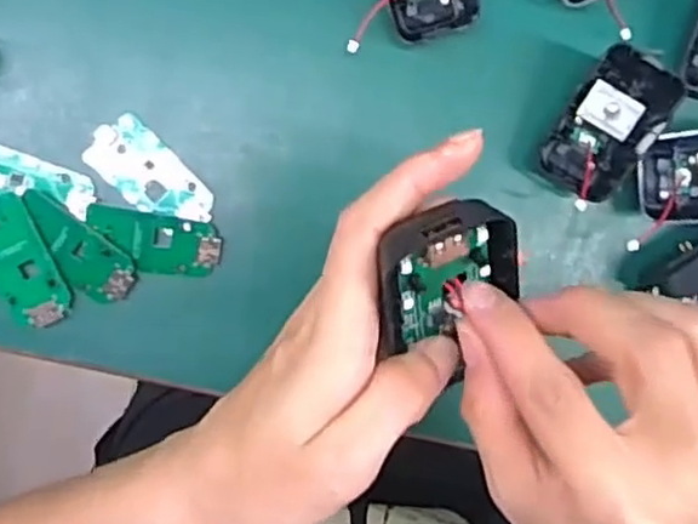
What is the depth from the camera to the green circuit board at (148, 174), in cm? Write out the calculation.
Edges: (101, 124), (208, 222)
Real size across the line of sight ≈ 6.9 cm
Apparent size = √((208 - 101)² + (222 - 124)²) = 145 px
Focal length ≈ 810 px
Depth = focal length · real size / apparent size = 810 · 6.9 / 145 = 38.5 cm
